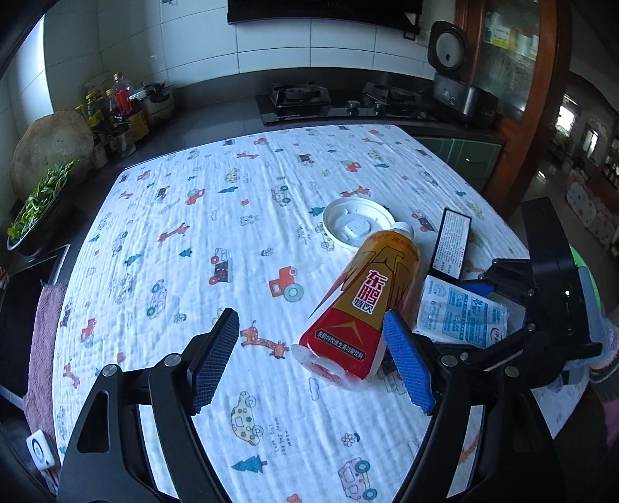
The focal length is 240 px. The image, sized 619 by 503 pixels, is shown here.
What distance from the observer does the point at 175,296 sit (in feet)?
0.798

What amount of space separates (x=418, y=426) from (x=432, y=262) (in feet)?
0.593

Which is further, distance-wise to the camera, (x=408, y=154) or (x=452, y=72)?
(x=452, y=72)

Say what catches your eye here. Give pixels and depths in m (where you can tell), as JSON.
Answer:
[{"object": "black box", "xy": [451, 244], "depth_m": 0.273}, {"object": "tray", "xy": [39, 201]}, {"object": "white plastic lid", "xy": [356, 226], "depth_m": 0.307}, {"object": "stove", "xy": [341, 101], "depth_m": 0.798}, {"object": "rice cooker", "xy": [453, 74], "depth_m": 0.797}]

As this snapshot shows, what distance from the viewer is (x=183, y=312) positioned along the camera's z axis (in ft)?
0.756

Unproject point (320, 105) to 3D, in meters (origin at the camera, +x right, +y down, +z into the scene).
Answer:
(0.033, -0.519, 0.748)

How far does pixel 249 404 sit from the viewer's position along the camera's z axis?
17.4 centimetres

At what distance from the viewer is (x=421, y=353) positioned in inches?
3.11

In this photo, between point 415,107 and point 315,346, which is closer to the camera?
point 315,346

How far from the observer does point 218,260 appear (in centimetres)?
27.8

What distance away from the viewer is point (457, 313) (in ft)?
0.612

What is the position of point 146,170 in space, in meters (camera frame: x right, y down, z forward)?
(-0.393, -0.190, 0.448)

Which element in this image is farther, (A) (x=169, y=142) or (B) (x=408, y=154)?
(A) (x=169, y=142)

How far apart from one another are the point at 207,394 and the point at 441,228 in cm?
31.9

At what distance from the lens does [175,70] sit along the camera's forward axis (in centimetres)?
68.6

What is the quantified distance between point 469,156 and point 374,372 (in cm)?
105.1

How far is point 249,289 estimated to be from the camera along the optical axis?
0.828 ft

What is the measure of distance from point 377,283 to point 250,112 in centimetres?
76.5
